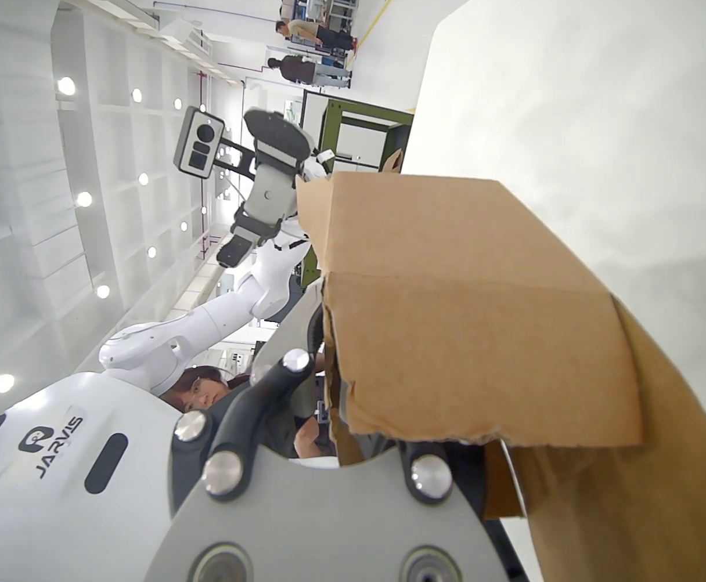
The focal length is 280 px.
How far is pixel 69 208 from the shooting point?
11.227 ft

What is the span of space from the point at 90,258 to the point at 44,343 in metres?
1.398

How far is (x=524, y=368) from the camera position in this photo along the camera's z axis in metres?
0.064

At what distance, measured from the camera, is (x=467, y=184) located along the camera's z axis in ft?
0.392

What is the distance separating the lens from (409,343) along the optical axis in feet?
0.217

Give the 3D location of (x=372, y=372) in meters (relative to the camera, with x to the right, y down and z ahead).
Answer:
(0.004, 0.018, 0.063)

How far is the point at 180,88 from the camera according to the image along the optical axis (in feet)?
17.278

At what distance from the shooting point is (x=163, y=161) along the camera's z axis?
5.084 metres

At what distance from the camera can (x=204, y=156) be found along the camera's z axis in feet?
0.896

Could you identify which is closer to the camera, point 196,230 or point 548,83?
point 548,83

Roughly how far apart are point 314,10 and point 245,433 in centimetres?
625.5

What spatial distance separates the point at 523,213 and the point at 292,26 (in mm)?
5707

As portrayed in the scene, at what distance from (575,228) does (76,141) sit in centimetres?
553.7

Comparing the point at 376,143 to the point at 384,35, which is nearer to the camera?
the point at 376,143

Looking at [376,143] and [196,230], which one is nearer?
[376,143]

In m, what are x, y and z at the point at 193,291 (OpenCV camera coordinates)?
(-3.530, 0.011, 5.860)

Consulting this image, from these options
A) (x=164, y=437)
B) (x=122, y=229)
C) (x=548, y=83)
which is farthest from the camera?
(x=122, y=229)

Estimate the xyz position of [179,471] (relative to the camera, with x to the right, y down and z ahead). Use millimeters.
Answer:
(-39, 41, 59)

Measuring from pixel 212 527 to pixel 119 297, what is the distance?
5.914 metres

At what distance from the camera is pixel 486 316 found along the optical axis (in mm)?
70

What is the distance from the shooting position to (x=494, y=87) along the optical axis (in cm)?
35.2

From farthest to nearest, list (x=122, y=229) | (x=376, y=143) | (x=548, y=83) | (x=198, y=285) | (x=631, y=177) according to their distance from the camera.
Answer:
1. (x=198, y=285)
2. (x=122, y=229)
3. (x=376, y=143)
4. (x=548, y=83)
5. (x=631, y=177)

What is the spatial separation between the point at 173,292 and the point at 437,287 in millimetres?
6766
